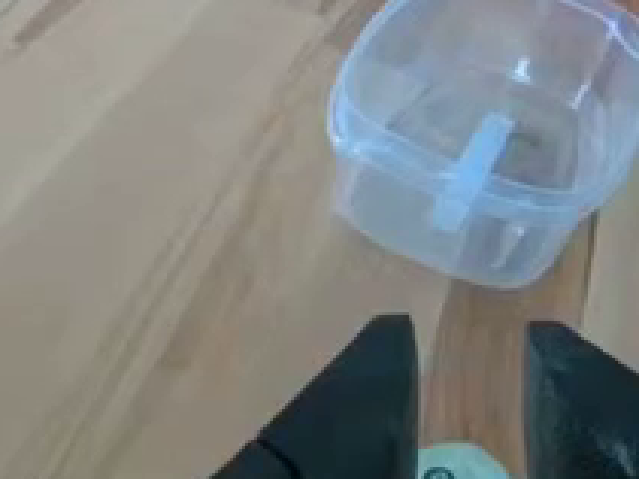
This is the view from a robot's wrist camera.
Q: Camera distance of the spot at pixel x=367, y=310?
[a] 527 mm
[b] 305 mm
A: [b] 305 mm
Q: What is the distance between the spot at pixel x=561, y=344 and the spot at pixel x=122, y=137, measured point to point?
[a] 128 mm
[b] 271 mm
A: [b] 271 mm
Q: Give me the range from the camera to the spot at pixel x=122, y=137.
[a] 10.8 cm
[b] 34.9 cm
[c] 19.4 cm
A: [b] 34.9 cm
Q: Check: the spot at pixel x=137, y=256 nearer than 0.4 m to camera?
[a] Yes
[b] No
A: [a] Yes
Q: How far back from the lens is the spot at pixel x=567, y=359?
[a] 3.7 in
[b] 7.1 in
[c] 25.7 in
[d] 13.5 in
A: [a] 3.7 in
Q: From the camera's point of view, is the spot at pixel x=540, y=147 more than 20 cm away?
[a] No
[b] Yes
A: [b] Yes
